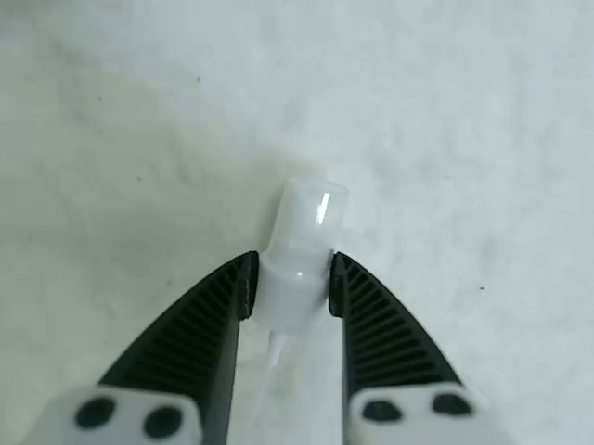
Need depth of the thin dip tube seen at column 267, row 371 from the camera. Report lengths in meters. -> Approximately 0.152 m.
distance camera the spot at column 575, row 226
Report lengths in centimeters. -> Maybe 13.3 cm.
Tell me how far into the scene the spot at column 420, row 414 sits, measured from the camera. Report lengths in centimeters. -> 7.4 cm or so.
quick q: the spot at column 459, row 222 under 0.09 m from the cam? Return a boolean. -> false
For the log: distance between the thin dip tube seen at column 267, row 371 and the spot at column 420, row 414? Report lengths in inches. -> Roughly 3.5 in.
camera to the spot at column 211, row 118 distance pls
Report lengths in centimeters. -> I'd estimate 12.8 cm.
